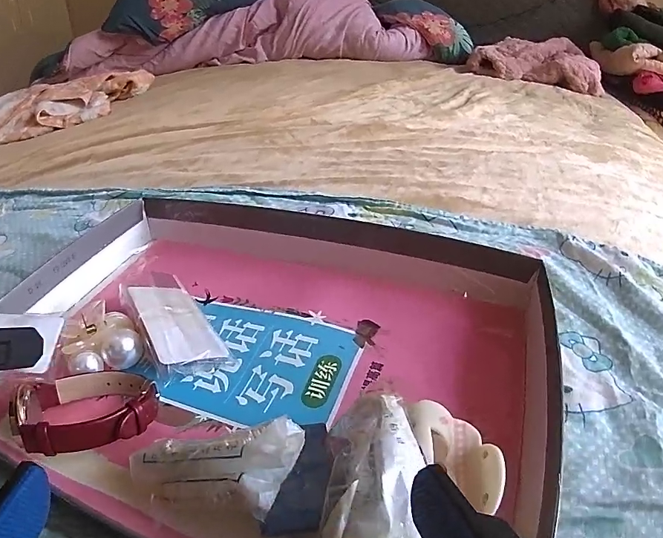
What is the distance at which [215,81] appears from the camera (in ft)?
3.49

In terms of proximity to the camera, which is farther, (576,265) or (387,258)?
(576,265)

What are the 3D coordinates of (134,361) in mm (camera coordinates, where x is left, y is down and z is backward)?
(103, 47, -219)

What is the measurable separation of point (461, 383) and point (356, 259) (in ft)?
0.37

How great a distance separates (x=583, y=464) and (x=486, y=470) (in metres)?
0.08

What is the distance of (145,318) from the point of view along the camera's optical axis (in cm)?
23.0

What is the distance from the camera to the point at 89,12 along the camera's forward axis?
222.0cm

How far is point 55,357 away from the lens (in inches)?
8.06

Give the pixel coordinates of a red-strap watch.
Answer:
[86, 421]

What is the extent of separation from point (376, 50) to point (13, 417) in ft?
4.53

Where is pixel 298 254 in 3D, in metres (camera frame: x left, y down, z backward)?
(0.023, -0.010, -0.318)

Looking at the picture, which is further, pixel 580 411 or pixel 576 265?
pixel 576 265

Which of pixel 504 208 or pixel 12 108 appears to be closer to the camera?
pixel 504 208

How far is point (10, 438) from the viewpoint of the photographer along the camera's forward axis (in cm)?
17.7

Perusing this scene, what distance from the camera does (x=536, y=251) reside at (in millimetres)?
345

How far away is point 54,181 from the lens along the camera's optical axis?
508 millimetres

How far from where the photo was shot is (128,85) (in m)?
1.02

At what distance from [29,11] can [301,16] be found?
6.285 ft
